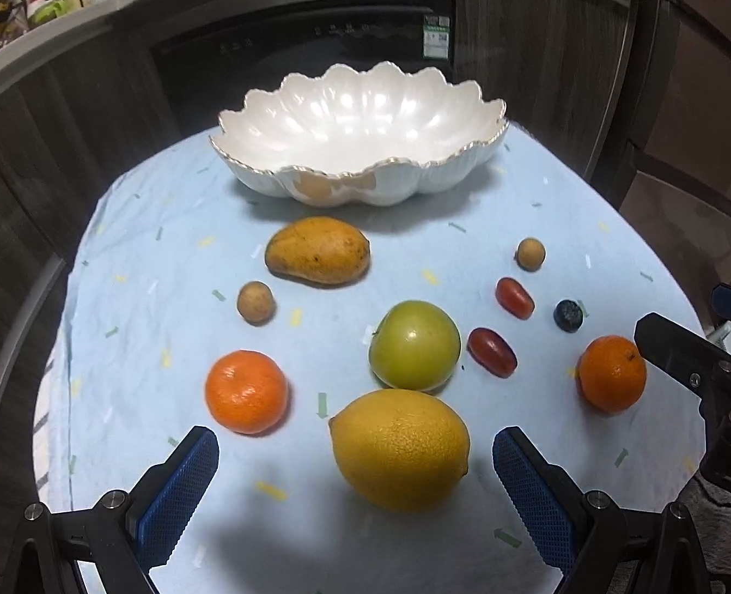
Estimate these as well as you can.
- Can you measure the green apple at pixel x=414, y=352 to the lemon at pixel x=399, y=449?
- 4.9 centimetres
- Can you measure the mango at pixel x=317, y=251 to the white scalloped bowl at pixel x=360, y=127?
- 23.6 centimetres
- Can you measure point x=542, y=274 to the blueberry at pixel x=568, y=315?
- 4.5 centimetres
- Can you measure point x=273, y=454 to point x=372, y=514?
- 6.2 centimetres
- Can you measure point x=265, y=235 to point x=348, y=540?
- 23.2 centimetres
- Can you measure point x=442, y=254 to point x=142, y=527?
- 23.8 centimetres
